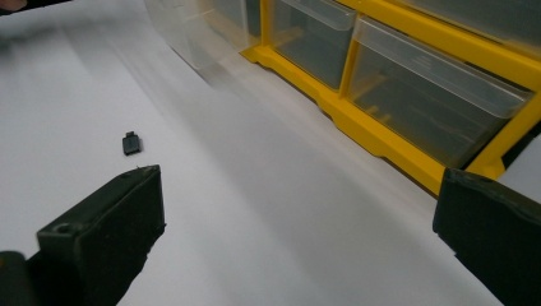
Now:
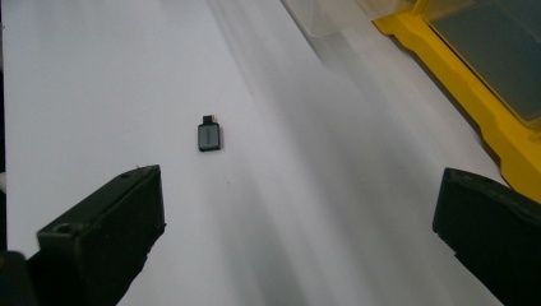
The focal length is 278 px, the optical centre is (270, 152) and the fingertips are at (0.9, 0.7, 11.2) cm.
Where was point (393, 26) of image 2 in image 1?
[254, 55]
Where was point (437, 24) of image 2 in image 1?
[279, 49]
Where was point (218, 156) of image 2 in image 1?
[140, 157]
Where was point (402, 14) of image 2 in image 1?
[257, 47]
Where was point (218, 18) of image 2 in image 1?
[132, 72]
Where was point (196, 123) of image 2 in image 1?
[121, 137]
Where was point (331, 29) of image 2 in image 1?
[210, 62]
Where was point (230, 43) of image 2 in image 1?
[142, 86]
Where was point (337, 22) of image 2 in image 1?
[214, 56]
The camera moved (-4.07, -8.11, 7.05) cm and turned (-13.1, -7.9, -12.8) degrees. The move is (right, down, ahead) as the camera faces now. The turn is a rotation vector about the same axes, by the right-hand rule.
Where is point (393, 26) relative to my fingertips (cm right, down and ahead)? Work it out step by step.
In image 1: (254, 55)
Lens distortion: small
With the camera's turn undone = (254, 55) rotated by (13.1, 7.9, 12.8) degrees = (325, -21)
Parallax in x = 325 - 393 = -68 px
Pixels from centre = 325 - 270 = 55 px
Depth = (focal length * move right - pixels from centre * move ahead) / parallax = (278 * (-4.07) - 55 * 7.05) / (-68) = (-1131.46 - 387.75) / (-68) = -1519.21 / (-68) = 22.3 cm
Right of the camera ~ 10.0 cm
Down from the camera ~ -10.3 cm
From the fingertips = (right, down, depth) - fingertips = (10.0, -10.3, 22.3) - (0.9, 0.7, 11.2) = (9.1, -11.0, 11.1) cm
Between the fingers? no
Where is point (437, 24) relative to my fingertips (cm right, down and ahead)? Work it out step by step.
In image 1: (279, 49)
Lens distortion: small
With the camera's turn undone = (279, 49) rotated by (13.1, 7.9, 12.8) degrees = (355, -24)
Parallax in x = 355 - 437 = -82 px
Pixels from centre = 355 - 270 = 85 px
Depth = (focal length * move right - pixels from centre * move ahead) / parallax = (278 * (-4.07) - 85 * 7.05) / (-82) = (-1131.46 - 599.25) / (-82) = -1730.71 / (-82) = 21.1 cm
Right of the camera ~ 12.8 cm
Down from the camera ~ -9.8 cm
From the fingertips = (right, down, depth) - fingertips = (12.8, -9.8, 21.1) - (0.9, 0.7, 11.2) = (11.9, -10.5, 9.9) cm
Between the fingers? no
